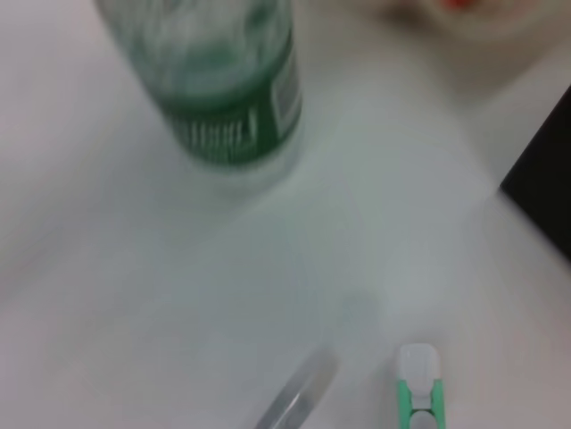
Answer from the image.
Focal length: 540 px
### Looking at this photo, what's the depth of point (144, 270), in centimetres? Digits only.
25.5

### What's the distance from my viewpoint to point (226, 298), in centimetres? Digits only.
24.7

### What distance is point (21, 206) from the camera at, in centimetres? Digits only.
27.0

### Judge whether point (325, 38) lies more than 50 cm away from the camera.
no

